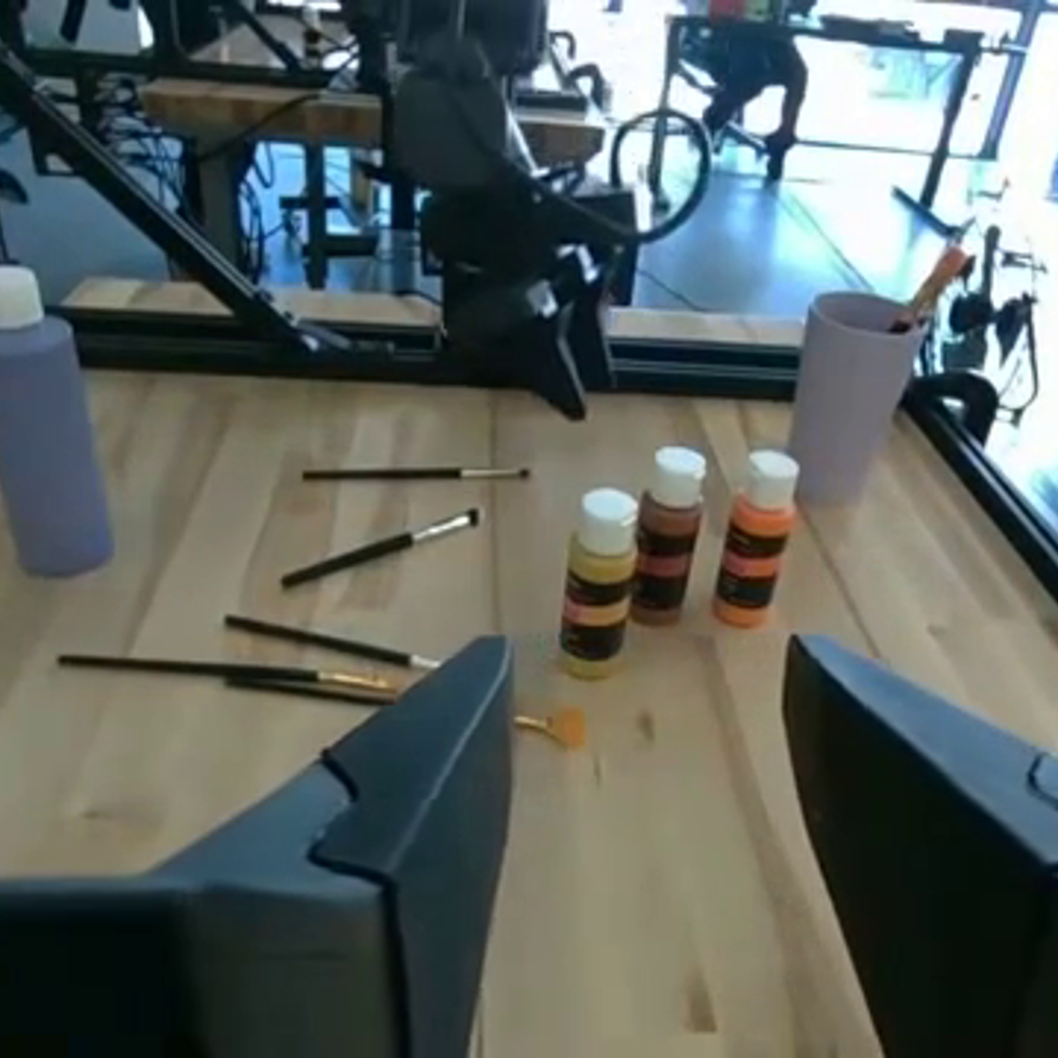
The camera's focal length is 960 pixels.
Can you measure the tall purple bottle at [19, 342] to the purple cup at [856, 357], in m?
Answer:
Close to 0.471 meters.
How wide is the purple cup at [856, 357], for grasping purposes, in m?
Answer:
About 0.065 meters.
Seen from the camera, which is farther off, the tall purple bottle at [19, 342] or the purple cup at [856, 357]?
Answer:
The purple cup lies farther out.
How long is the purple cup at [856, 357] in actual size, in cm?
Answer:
My estimate is 14.3 centimeters.
